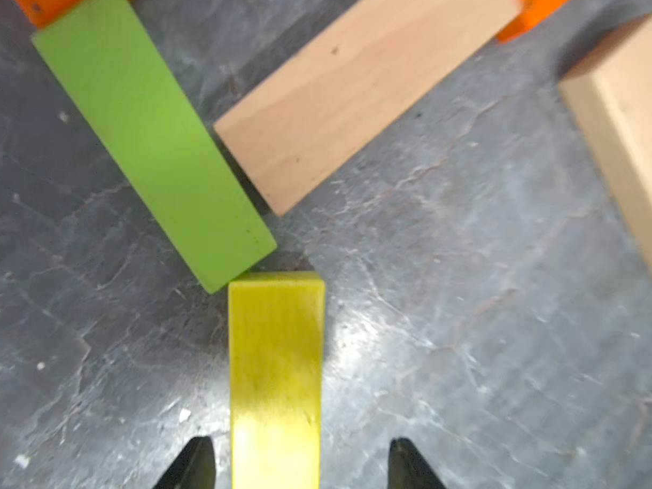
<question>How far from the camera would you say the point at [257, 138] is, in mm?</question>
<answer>97</answer>
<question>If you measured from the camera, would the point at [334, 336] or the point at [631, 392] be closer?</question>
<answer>point at [334, 336]</answer>
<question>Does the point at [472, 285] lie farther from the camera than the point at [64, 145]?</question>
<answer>yes</answer>
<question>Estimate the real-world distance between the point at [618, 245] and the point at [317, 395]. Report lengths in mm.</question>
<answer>128</answer>
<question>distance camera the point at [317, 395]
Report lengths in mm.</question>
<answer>113</answer>
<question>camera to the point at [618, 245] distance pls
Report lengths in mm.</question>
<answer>148</answer>
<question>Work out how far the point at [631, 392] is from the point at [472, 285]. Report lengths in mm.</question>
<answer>92</answer>
